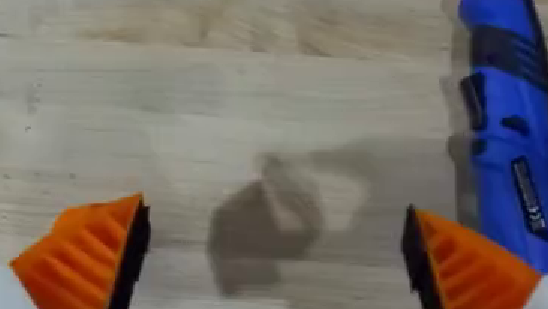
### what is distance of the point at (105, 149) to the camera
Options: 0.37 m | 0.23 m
0.37 m

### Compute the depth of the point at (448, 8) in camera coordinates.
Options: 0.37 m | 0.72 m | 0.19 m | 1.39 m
0.37 m

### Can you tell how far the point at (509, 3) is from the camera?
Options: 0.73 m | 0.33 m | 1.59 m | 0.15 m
0.33 m

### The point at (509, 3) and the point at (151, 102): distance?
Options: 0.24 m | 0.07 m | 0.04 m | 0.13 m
0.24 m

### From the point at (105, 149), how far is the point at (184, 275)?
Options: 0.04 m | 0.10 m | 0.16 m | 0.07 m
0.10 m

